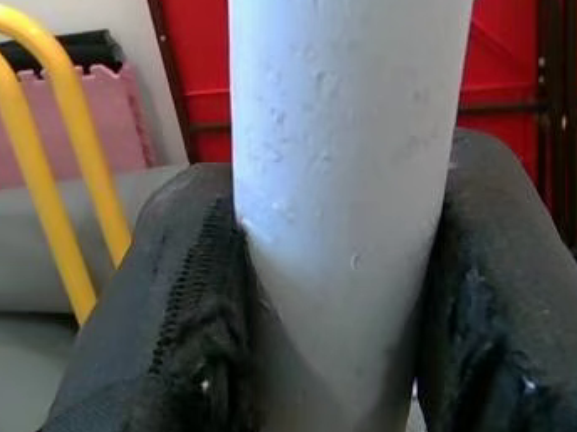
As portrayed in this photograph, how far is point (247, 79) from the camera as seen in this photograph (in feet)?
0.210

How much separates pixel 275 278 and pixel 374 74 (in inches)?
0.97

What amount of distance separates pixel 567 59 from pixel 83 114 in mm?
667

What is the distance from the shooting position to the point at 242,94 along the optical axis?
6.6 cm

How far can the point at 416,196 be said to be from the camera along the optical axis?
68 millimetres

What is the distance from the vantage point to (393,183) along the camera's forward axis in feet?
0.215

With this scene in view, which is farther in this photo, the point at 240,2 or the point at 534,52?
the point at 534,52

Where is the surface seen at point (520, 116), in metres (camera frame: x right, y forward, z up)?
(0.340, 1.015, 0.148)

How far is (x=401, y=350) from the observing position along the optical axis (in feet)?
0.260

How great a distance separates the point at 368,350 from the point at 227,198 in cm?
2.3

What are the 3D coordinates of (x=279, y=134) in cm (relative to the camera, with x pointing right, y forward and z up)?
(-0.1, 6.4, 0.8)

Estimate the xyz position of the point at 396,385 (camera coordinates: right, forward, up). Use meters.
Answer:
(0.012, 0.082, -0.020)

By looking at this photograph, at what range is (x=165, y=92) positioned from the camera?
115.7 centimetres

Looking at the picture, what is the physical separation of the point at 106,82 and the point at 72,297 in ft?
1.246

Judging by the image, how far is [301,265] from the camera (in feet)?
0.230

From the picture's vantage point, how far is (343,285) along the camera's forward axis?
71 millimetres

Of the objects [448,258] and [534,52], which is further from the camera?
[534,52]

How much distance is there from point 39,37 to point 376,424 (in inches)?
35.29

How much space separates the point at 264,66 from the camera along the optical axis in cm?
6.2

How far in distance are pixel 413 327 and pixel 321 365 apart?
0.011m
